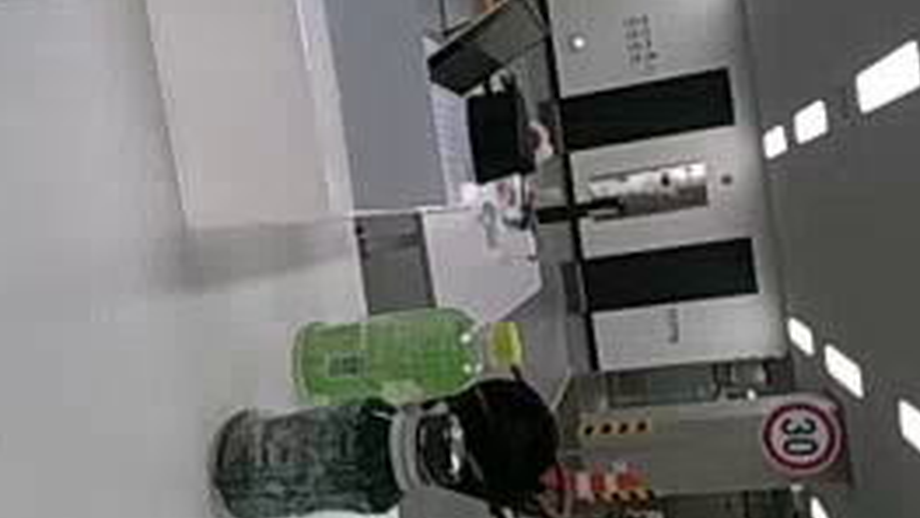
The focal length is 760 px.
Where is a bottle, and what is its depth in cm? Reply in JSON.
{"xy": [400, 358], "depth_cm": 51.5}
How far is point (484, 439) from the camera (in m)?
1.807
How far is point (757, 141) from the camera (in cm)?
732.1
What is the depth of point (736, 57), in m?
7.285
